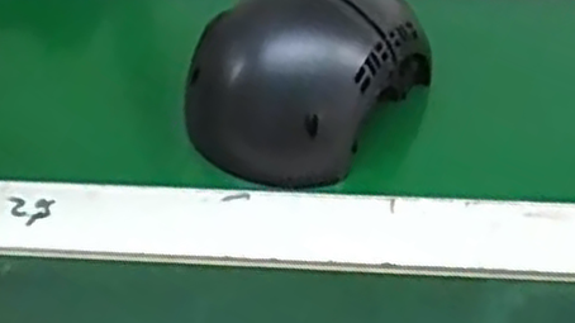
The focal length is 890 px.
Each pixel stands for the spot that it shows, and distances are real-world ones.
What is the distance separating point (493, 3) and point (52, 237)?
30.9cm

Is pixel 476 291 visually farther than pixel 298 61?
No

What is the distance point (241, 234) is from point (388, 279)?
0.217ft

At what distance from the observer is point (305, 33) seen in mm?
408

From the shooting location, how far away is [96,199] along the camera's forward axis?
0.40m

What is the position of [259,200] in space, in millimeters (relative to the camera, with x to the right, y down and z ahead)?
(-13, 18, 398)

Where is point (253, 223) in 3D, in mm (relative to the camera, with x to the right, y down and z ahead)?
(-15, 27, 388)

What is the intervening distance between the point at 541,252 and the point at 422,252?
49 mm

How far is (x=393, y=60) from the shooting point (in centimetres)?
40.7

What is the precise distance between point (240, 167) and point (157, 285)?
80 mm

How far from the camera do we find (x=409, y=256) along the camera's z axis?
1.224 ft

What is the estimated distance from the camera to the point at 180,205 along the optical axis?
0.40 meters

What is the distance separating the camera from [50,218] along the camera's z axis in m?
0.40

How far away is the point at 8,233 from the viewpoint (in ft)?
1.28

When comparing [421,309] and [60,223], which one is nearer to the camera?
[421,309]

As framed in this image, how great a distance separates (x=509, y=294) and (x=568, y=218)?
0.05 meters

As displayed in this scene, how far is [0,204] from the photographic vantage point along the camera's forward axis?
40.3 cm

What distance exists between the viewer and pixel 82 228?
1.273 ft

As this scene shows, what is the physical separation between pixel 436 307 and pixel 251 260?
3.11 inches

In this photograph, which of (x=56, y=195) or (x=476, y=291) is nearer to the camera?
(x=476, y=291)

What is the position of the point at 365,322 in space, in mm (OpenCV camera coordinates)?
(31, 63, 351)
